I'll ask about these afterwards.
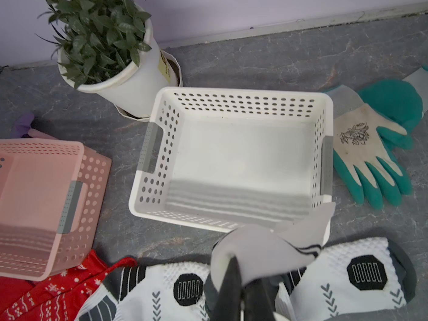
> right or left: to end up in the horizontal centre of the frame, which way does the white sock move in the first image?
left
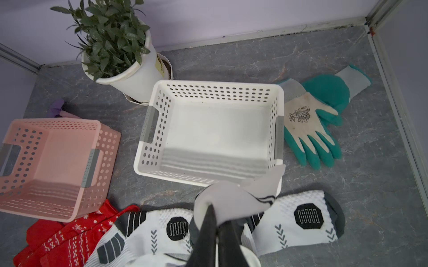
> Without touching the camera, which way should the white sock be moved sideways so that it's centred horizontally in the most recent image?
left
